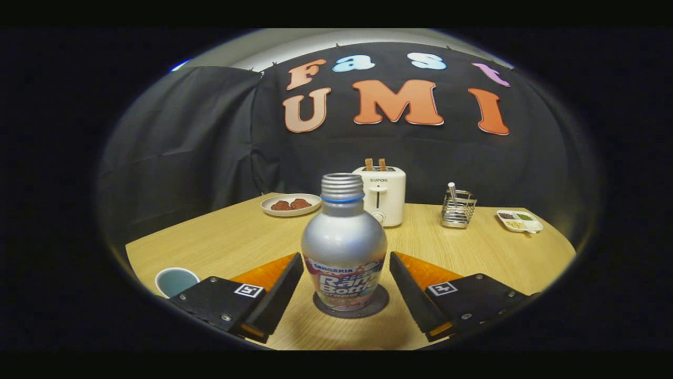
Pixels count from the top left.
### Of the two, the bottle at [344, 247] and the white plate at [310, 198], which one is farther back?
the white plate

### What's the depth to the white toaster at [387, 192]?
about 39.4 cm

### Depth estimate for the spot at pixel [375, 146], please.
about 70.9 cm

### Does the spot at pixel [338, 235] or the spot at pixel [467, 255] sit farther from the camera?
the spot at pixel [467, 255]

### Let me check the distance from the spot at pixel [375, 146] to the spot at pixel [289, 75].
about 71.5 cm

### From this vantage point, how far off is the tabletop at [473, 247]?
about 27.6 cm

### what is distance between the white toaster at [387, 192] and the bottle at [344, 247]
about 30.5 cm

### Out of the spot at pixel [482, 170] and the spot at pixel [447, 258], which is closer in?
the spot at pixel [447, 258]

